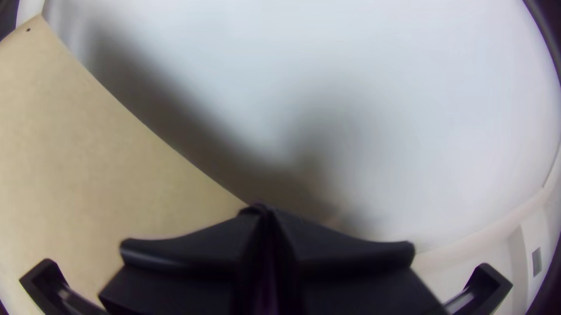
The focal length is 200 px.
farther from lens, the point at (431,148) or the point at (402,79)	the point at (431,148)
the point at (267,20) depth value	227 mm
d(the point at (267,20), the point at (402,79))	216 mm
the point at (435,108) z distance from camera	247 mm
